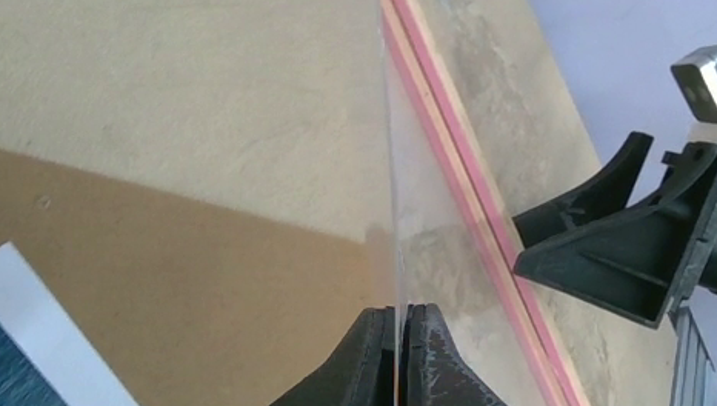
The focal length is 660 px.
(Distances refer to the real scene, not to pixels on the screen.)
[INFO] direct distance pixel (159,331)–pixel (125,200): 5 centimeters
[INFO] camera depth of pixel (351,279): 31 centimeters
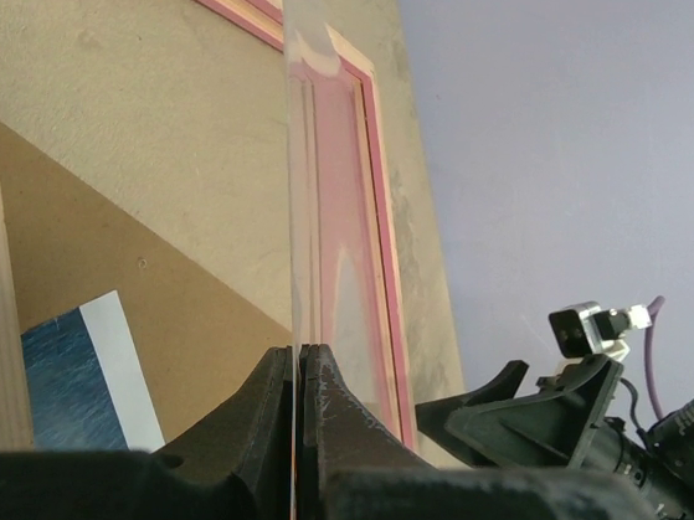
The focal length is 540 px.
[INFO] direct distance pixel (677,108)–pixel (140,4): 55 centimeters
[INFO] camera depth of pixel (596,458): 38 centimeters
